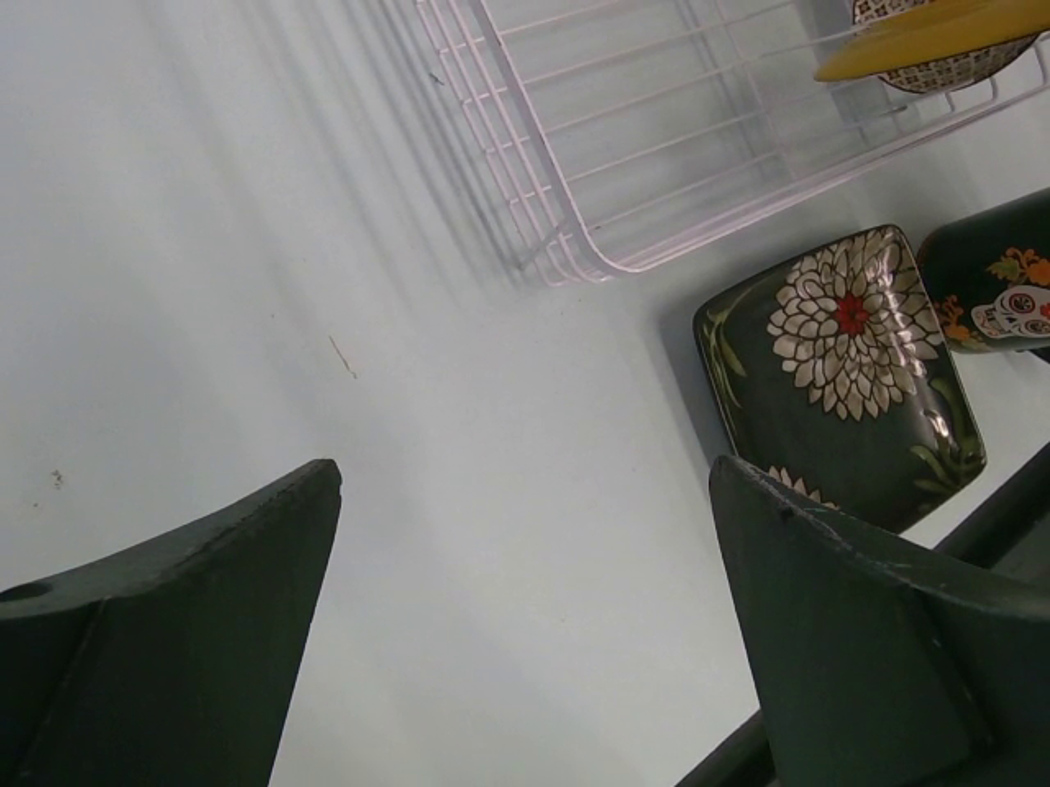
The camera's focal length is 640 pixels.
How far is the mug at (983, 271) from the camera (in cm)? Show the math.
Real size: about 9.7 cm
Endpoints: (983, 212), (983, 351)
Apparent size = 351 - 212 = 139 px
Distance from the camera = focal length * real size / apparent size = 640 * 9.7 / 139 = 44.7 cm
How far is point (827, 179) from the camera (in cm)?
44.5
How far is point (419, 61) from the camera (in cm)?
35.9
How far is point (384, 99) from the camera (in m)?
0.351
